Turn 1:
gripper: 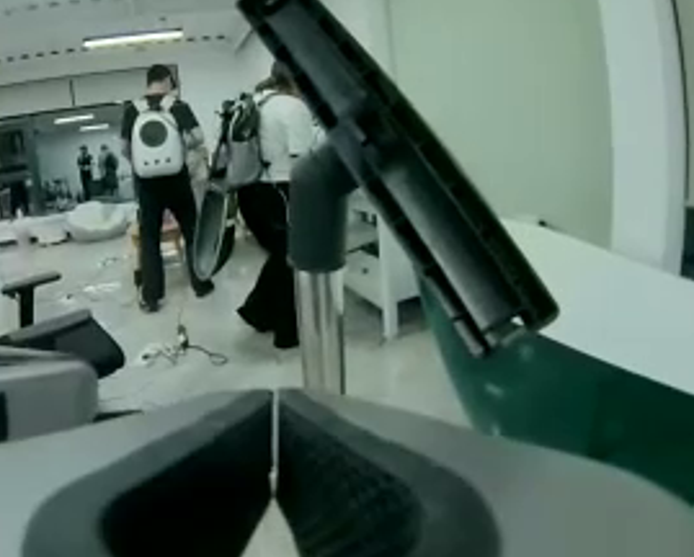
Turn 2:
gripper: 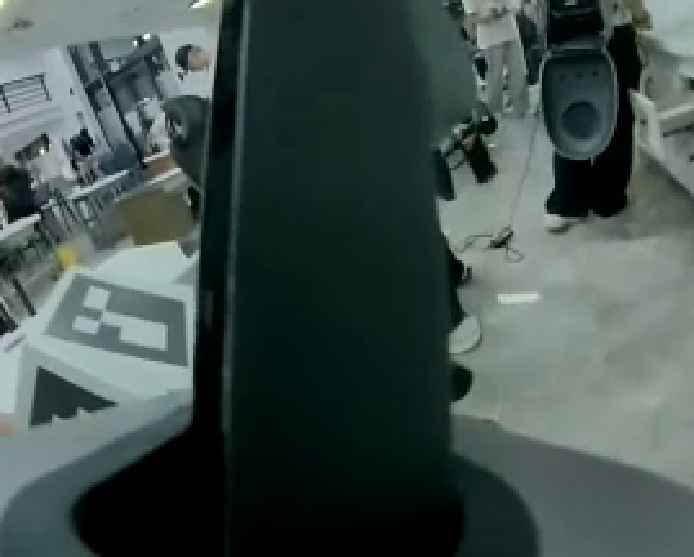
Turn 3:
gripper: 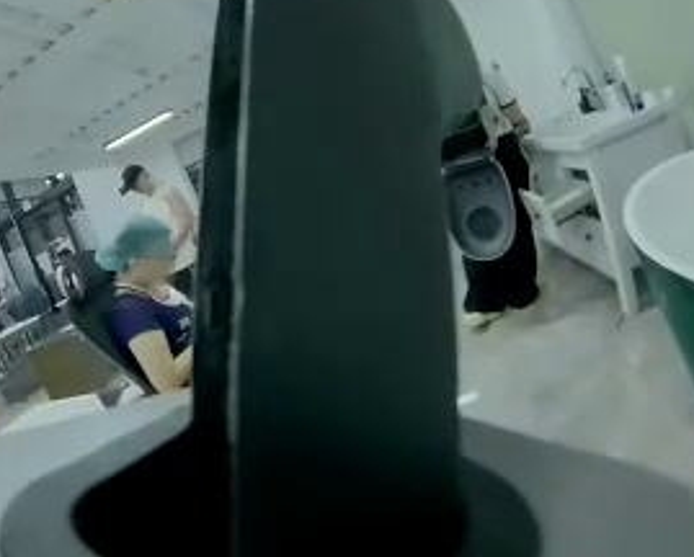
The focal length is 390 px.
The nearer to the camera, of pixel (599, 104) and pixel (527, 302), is pixel (599, 104).
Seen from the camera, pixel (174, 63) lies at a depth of 3.65 meters.
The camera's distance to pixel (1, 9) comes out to 1.46 meters.
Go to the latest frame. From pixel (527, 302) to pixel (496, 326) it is 0.22 meters.
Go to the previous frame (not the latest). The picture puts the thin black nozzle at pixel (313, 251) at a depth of 0.06 meters.
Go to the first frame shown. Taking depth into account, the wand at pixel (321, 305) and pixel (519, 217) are 1.86 meters apart.
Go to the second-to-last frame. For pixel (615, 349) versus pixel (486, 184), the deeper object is pixel (486, 184).
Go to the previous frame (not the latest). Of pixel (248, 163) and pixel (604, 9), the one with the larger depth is pixel (604, 9).
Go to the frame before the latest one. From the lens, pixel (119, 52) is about 3.88 meters away.
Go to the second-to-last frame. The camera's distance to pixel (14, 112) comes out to 3.61 meters.
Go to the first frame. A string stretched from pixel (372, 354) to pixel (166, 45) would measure 4.34 meters.
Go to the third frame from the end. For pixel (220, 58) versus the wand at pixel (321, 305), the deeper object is pixel (220, 58).
